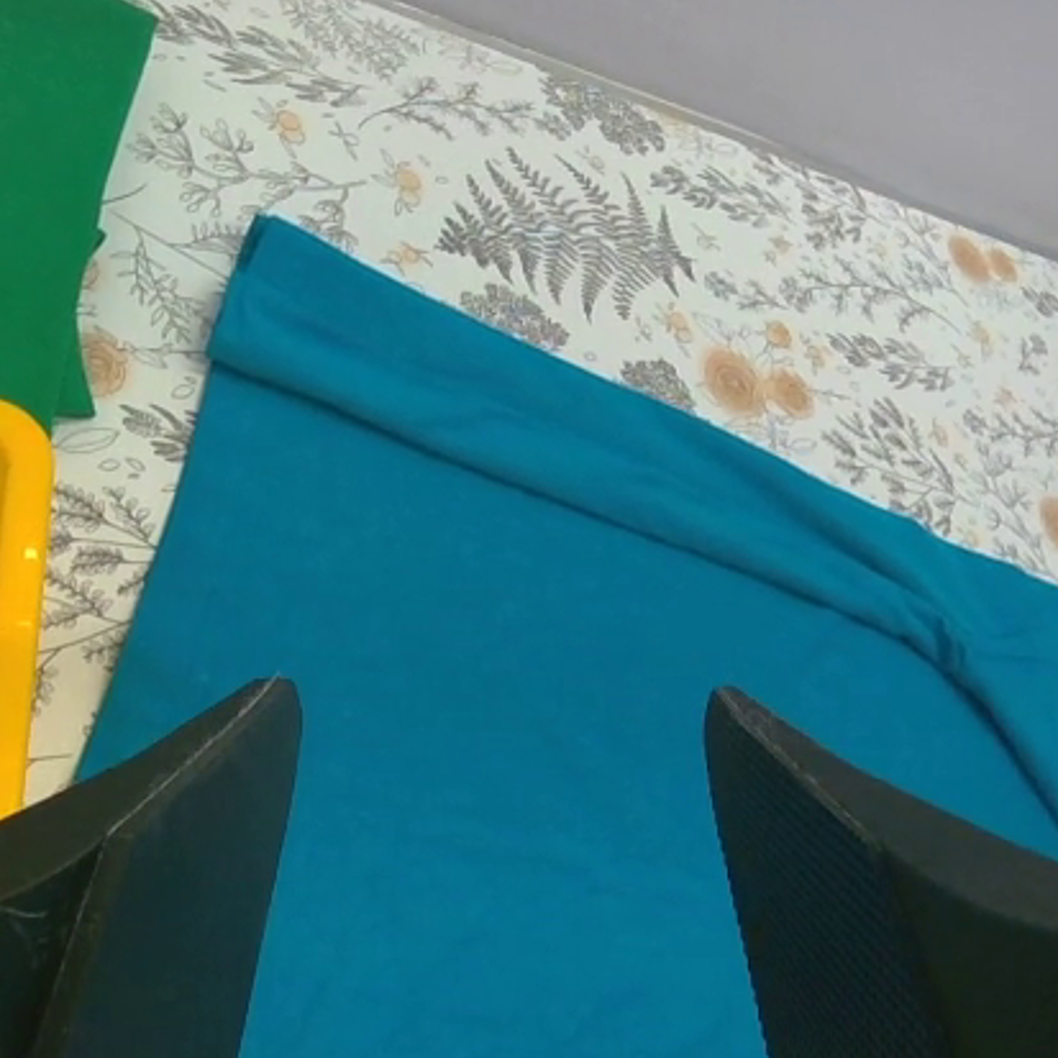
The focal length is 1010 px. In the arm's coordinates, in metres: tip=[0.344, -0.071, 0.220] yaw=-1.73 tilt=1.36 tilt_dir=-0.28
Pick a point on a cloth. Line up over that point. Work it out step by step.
Cloth: pixel (503, 562)
Going straight down, the gripper lands at: (181, 892)
Error right in the picture ≈ 0.109 m
Error up in the picture ≈ 0.138 m
Picture right, in the arm's axes = (cos(yaw), sin(yaw)) = (cos(-1.73), sin(-1.73)) = (-0.159, -0.987)
Picture up, in the arm's axes = (-sin(yaw), cos(yaw)) = (0.987, -0.159)
Move = error right · picture right + error up · picture up = 0.109 · (-0.159, -0.987) + 0.138 · (0.987, -0.159) = (0.119, -0.130) m
Goal = tip + move = (0.344, -0.071) + (0.119, -0.130) = (0.463, -0.201) m
Distance to move = √(0.119² + (-0.130)²) = 0.176 m
Lined up to begin with (within 0.02 m)? 0.176 ≥ 0.02, so no
